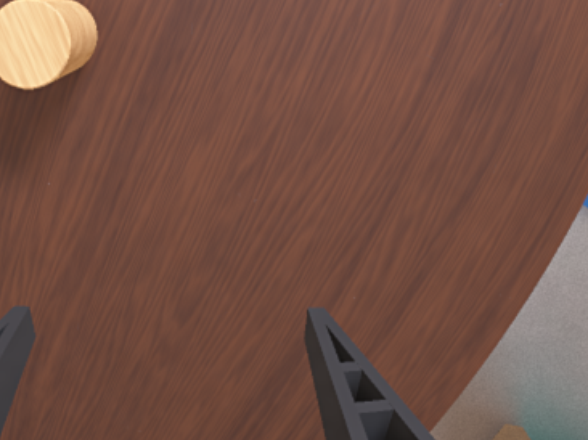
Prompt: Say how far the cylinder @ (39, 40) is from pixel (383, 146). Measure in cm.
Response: Approx. 19.8cm.

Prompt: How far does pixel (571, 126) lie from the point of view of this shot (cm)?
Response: Approx. 32.2cm.

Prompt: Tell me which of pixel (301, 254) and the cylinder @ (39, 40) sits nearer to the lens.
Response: The cylinder @ (39, 40).

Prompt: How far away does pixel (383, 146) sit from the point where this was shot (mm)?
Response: Approx. 306mm.

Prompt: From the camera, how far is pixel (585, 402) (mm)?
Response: Approx. 1789mm.

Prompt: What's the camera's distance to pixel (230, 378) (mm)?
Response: Approx. 358mm.

